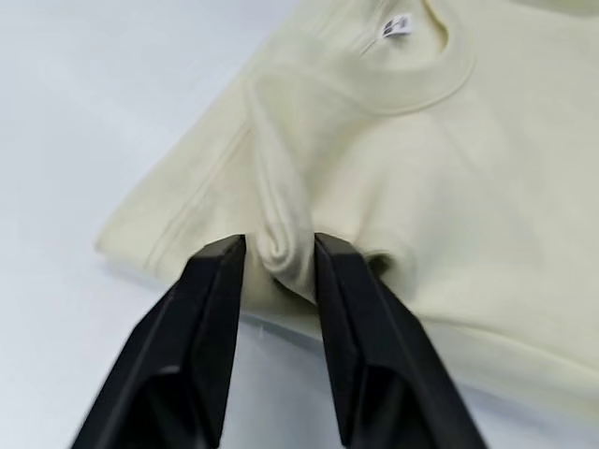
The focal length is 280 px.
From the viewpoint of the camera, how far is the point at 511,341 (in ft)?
0.294

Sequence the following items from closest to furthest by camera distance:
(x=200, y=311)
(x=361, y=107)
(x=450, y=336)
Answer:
(x=200, y=311) < (x=450, y=336) < (x=361, y=107)

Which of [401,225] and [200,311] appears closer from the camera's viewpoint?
[200,311]

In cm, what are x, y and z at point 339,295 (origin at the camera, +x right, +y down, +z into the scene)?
(0.9, 1.3, 6.4)

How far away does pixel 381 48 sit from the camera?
14.2 cm

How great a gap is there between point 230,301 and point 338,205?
1.94 inches

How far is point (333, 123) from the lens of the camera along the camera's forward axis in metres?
0.116

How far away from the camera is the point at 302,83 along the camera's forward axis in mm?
123

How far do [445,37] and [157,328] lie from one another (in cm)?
19.2

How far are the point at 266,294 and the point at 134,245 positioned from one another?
52 mm

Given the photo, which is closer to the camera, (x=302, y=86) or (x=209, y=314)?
(x=209, y=314)

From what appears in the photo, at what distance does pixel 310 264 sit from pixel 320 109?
0.070 meters

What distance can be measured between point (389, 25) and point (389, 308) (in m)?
0.159

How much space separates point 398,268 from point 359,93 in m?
0.081

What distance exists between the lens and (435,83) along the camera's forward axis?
135 mm

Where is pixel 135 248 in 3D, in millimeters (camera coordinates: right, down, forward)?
(-58, 4, 101)

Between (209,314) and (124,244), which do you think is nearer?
(209,314)

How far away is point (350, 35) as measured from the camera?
14.4cm

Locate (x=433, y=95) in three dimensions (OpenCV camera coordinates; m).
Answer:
(0.063, -0.066, 0.132)

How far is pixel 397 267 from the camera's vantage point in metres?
0.089

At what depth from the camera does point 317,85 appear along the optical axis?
122 millimetres

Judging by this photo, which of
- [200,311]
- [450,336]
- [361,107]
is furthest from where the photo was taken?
[361,107]

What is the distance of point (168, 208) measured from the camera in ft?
0.347
